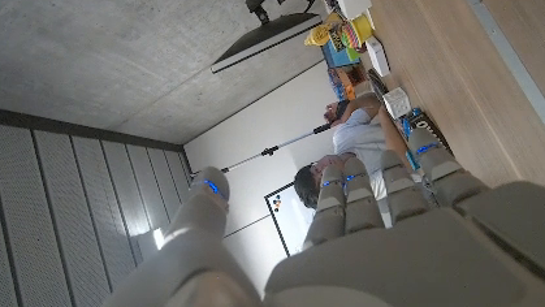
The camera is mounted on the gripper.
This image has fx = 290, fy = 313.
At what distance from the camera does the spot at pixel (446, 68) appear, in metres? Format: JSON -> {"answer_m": 0.359}
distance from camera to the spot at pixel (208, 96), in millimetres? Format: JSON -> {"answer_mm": 2168}
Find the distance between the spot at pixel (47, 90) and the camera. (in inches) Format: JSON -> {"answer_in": 57.3}
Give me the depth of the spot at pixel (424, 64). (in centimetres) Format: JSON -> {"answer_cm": 42.4}
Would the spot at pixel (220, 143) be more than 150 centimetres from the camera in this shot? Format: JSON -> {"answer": true}
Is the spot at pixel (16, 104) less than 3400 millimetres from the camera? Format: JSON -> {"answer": true}
